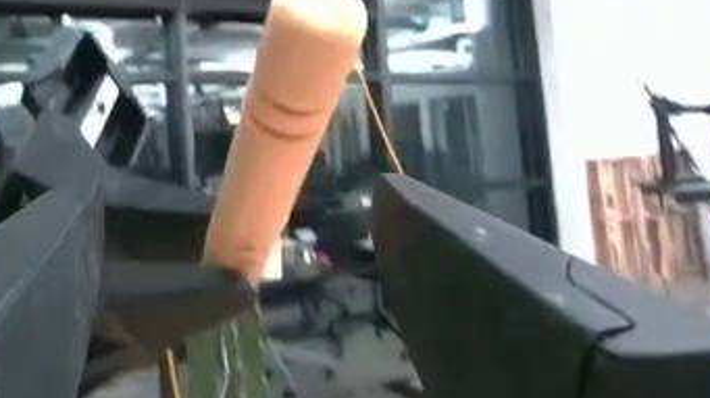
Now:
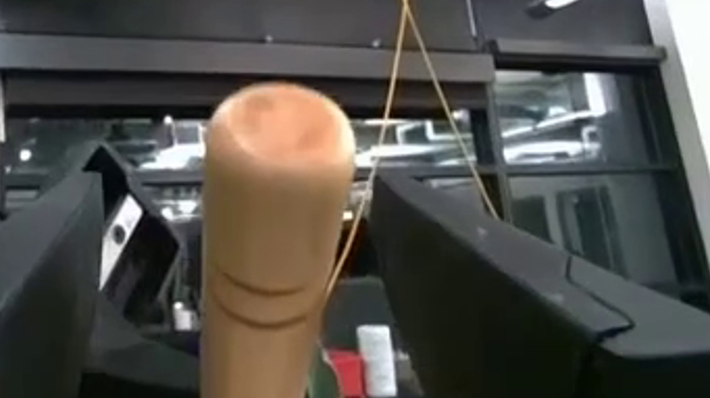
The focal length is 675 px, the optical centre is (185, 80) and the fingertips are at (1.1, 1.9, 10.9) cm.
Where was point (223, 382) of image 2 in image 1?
[244, 187]
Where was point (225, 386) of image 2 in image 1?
[245, 190]
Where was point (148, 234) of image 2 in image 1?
[122, 111]
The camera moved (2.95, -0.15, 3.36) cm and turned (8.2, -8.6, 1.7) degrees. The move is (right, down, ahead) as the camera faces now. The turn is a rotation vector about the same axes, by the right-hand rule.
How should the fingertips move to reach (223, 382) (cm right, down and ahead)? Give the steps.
Same point in image 1: (244, 187)
Lens distortion: small
Without the rotation = (244, 187) rotated by (-8.2, 8.6, -1.7) degrees = (357, 290)
Parallax in x = 357 - 223 = 134 px
Pixels from centre = 357 - 185 = 172 px
Depth = (focal length * move right - pixels from centre * move ahead) / parallax = (675 * 2.95 - 172 * 3.36) / 134 = (1991.25 - 577.92) / 134 = 1413.33 / 134 = 10.5 cm
Right of the camera = (x - centre x) * depth / focal length = (223 - 185) * 10.5 / 675 = 0.6 cm
Down from the camera = (y - centre y) * depth / focal length = (382 - 80) * 10.5 / 675 = 4.7 cm
From the fingertips = (right, down, depth) - fingertips = (0.6, 4.7, 10.5) - (1.1, 1.9, 10.9) = (-0.5, 2.8, -0.4) cm
If I closed now, would that point be between the fingertips? no
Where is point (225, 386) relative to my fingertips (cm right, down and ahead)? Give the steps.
Same point in image 1: (245, 190)
Lens distortion: small
Without the rotation = (245, 190) rotated by (-8.2, 8.6, -1.7) degrees = (358, 293)
Parallax in x = 358 - 225 = 133 px
Pixels from centre = 358 - 185 = 173 px
Depth = (focal length * move right - pixels from centre * move ahead) / parallax = (675 * 2.95 - 173 * 3.36) / 133 = (1991.25 - 581.28) / 133 = 1409.97 / 133 = 10.6 cm
Right of the camera = (x - centre x) * depth / focal length = (225 - 185) * 10.6 / 675 = 0.6 cm
Down from the camera = (y - centre y) * depth / focal length = (386 - 80) * 10.6 / 675 = 4.8 cm
From the fingertips = (right, down, depth) - fingertips = (0.6, 4.8, 10.6) - (1.1, 1.9, 10.9) = (-0.5, 2.9, -0.3) cm
If I closed now, would that point be between the fingertips? no
